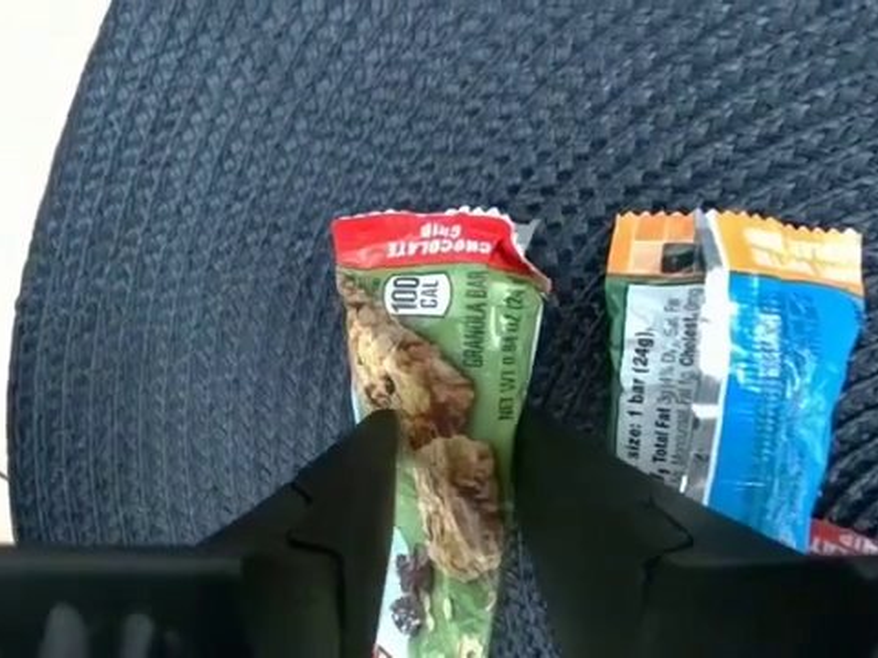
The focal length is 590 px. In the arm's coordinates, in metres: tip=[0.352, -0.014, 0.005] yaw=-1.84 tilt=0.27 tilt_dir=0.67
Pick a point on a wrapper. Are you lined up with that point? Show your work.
Wrapper: pixel (443, 289)
Spot straight below the gripper: (459, 438)
Gap right in the picture ~ -0.002 m
Gap up in the picture ~ 0.029 m
Picture right, in the arm's axes = (cos(yaw), sin(yaw)) = (cos(-1.84), sin(-1.84)) = (-0.266, -0.964)
Picture up, in the arm's axes = (-sin(yaw), cos(yaw)) = (0.964, -0.266)
Move = gap right * picture right + gap up * picture up = -0.002 * (-0.266, -0.964) + 0.029 * (0.964, -0.266) = (0.028, -0.006) m
Target = tip + move = (0.352, -0.014) + (0.028, -0.006) = (0.380, -0.020) m
Length of the move = sqrt(0.028**2 + (-0.006)**2) = 0.029 m
Lined up (within 0.02 m)? 0.029 >= 0.02, so no
